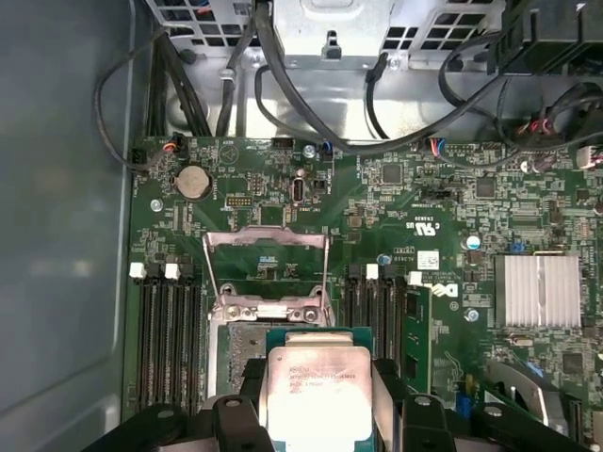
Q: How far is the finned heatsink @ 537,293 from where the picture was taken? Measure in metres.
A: 0.213m or so.
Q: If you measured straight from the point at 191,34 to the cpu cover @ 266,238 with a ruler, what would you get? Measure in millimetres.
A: Approximately 136mm.
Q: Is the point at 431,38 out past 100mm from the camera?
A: Yes
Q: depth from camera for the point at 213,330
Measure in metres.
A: Roughly 0.225m from the viewpoint.
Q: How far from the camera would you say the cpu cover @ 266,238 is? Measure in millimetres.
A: The cpu cover @ 266,238 sits about 230mm away.
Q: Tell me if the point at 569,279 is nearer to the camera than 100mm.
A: No
